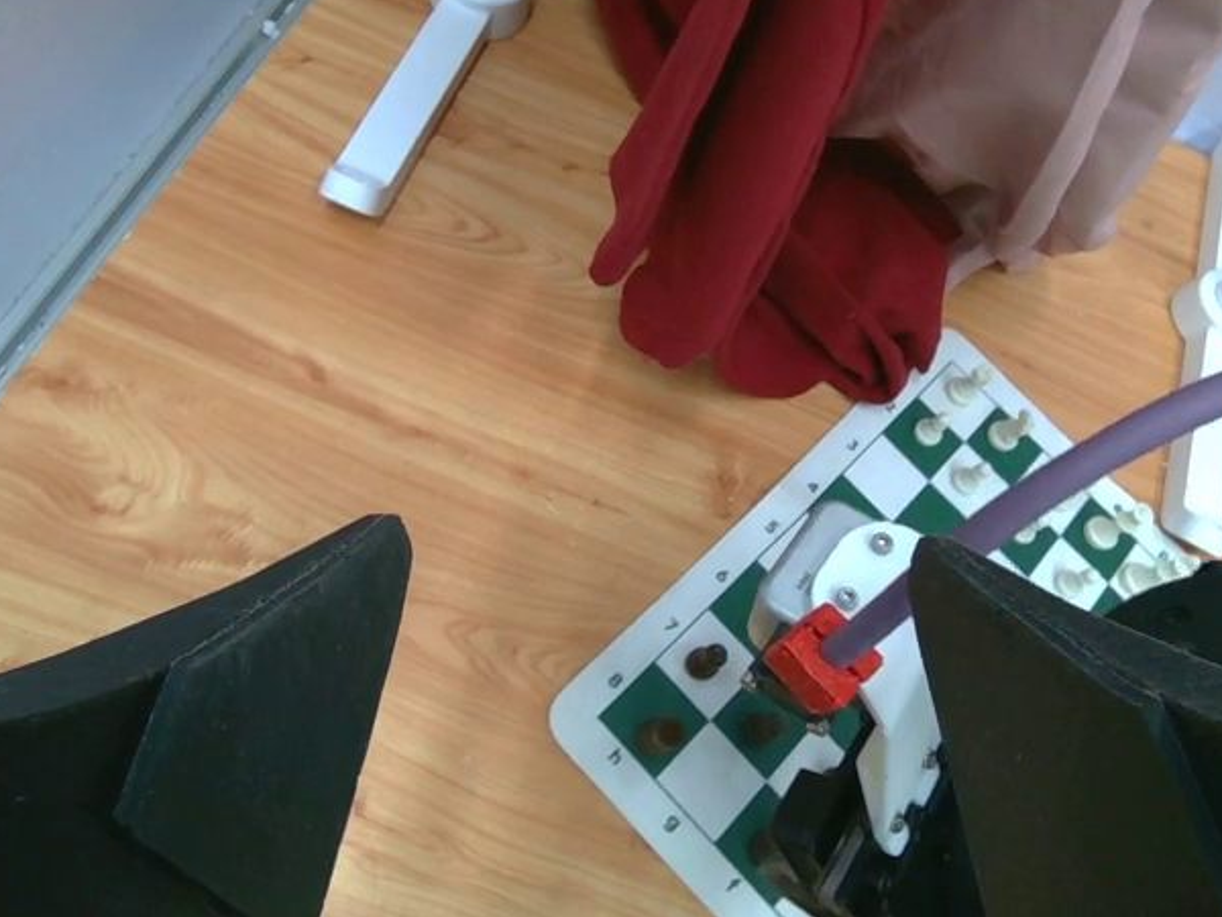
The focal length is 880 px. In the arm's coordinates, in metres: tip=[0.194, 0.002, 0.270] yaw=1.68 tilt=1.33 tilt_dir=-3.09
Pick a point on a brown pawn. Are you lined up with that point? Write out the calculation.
Brown pawn: pixel (705, 659)
Going straight down, the gripper lands at: (506, 739)
Error right in the picture ≈ 0.087 m
Error up in the picture ≈ 0.039 m
Picture right, in the arm's axes = (cos(yaw), sin(yaw)) = (cos(1.68), sin(1.68)) = (-0.109, 0.994)
Picture up, in the arm's axes = (-sin(yaw), cos(yaw)) = (-0.994, -0.109)
Move = error right * picture right + error up * picture up = 0.087 * (-0.109, 0.994) + 0.039 * (-0.994, -0.109) = (-0.048, 0.082) m
New position = tip + move = (0.194, 0.002) + (-0.048, 0.082) = (0.146, 0.084) m
Length of the move = sqrt((-0.048)^2 + 0.082^2) = 0.095 m
Lined up (within 0.02 m)? 0.095 >= 0.02, so no
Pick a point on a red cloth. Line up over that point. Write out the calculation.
Red cloth: pixel (724, 227)
Going straight down, the gripper lands at: (506, 739)
Error right in the picture ≈ 0.045 m
Error up in the picture ≈ 0.151 m
Picture right, in the arm's axes = (cos(yaw), sin(yaw)) = (cos(1.68), sin(1.68)) = (-0.109, 0.994)
Picture up, in the arm's axes = (-sin(yaw), cos(yaw)) = (-0.994, -0.109)
Move = error right * picture right + error up * picture up = 0.045 * (-0.109, 0.994) + 0.151 * (-0.994, -0.109) = (-0.155, 0.028) m
New position = tip + move = (0.194, 0.002) + (-0.155, 0.028) = (0.039, 0.030) m
Length of the move = sqrt((-0.155)^2 + 0.028^2) = 0.158 m
Lined up before the move (within 0.02 m)? 0.158 >= 0.02, so no
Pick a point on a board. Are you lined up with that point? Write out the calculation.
Board: pixel (695, 795)
Going straight down, the gripper lands at: (506, 739)
Error right in the picture ≈ 0.085 m
Error up in the picture ≈ -0.020 m
Picture right, in the arm's axes = (cos(yaw), sin(yaw)) = (cos(1.68), sin(1.68)) = (-0.109, 0.994)
Picture up, in the arm's axes = (-sin(yaw), cos(yaw)) = (-0.994, -0.109)
Move = error right * picture right + error up * picture up = 0.085 * (-0.109, 0.994) + (-0.020) * (-0.994, -0.109) = (0.011, 0.087) m
New position = tip + move = (0.194, 0.002) + (0.011, 0.087) = (0.205, 0.089) m
Length of the move = sqrt(0.011^2 + 0.087^2) = 0.088 m
Lined up (within 0.02 m)? 0.088 >= 0.02, so no
